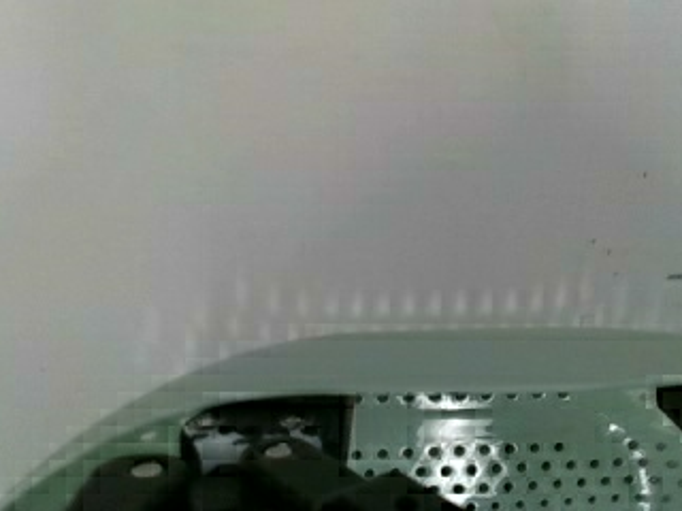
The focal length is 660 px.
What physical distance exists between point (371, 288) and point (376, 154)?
3.9cm

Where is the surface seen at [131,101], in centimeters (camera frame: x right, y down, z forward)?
(-6.2, -4.6, 19.9)

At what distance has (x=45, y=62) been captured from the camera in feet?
0.66

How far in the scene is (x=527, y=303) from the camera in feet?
0.62

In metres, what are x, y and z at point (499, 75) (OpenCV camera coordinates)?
(0.046, -0.052, 0.188)

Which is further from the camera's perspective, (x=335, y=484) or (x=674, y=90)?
(x=674, y=90)

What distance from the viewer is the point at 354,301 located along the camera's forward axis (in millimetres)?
192

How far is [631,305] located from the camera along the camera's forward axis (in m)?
0.19

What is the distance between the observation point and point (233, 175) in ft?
0.64

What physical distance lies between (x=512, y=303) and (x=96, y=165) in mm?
129

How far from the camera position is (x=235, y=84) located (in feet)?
0.65

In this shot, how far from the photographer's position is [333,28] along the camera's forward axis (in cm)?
19.6

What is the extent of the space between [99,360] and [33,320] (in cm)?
2.3

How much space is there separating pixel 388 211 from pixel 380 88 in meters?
0.04

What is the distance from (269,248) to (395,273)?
0.04 m

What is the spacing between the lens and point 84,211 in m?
0.20

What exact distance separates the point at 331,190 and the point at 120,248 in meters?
0.06

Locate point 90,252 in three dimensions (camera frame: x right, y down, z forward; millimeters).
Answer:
(-74, -1, 198)

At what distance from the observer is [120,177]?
0.651 feet

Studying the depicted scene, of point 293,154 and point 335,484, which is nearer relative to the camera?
point 335,484
